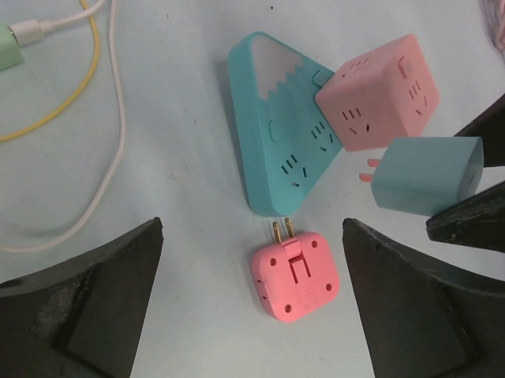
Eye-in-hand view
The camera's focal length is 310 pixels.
If you set aside whichever of the strip and the charger is farther from the camera, is the charger what remains?
Answer:
yes
Suppose the strip leans over sideways onto the cube located at (379, 90). Which side of the strip should be propped, right or left, camera's view?
Answer:
right
Reading this image like a line of English text, which would you reach first, the flat pink adapter or the charger?
Answer:
the flat pink adapter
A sideways reach starts at the charger and ends at the strip. Which image direction is that, left or right?
Answer:
left
If the photo were rotated 90 degrees clockwise, which would be further right: the flat pink adapter or the cube located at (379, 90)?
Answer:
the cube
Putting the cube located at (379, 90) into the spot the flat pink adapter currently occupies means moving it which way in the image, left or right?
Answer:
left
